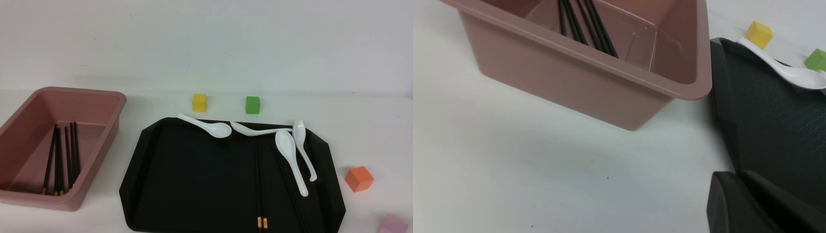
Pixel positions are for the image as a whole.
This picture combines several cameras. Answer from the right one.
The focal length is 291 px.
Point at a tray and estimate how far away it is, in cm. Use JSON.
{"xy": [768, 123], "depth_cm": 38.1}
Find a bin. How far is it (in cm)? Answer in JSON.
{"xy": [558, 77], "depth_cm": 23.9}
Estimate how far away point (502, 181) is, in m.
0.215
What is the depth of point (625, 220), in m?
0.229
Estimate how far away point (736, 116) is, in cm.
36.7
